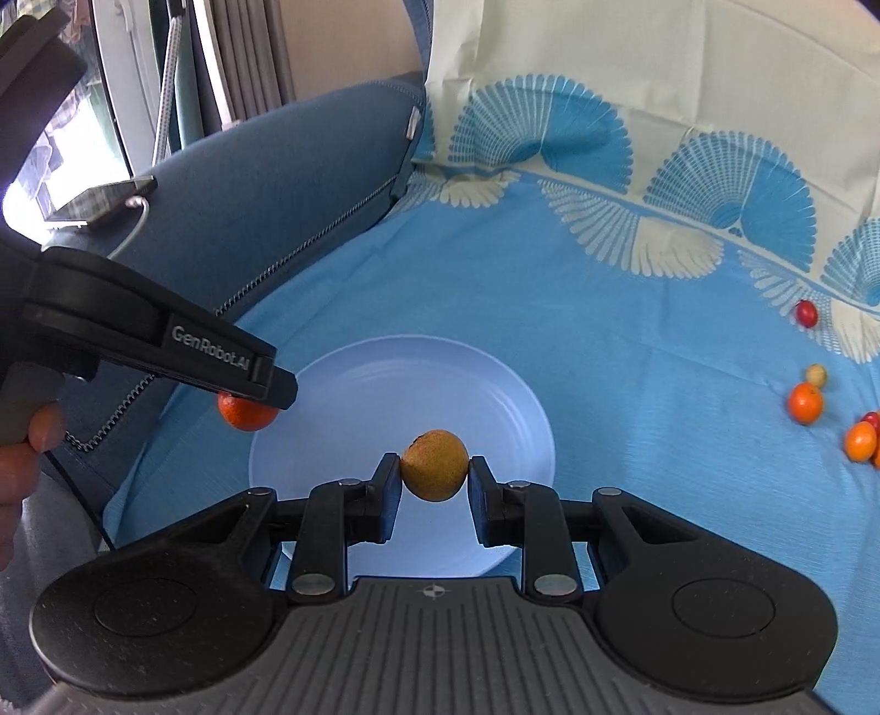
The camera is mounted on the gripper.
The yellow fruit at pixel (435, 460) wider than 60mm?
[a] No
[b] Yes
a
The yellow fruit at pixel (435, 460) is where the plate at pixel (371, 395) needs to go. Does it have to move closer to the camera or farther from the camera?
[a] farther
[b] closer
b
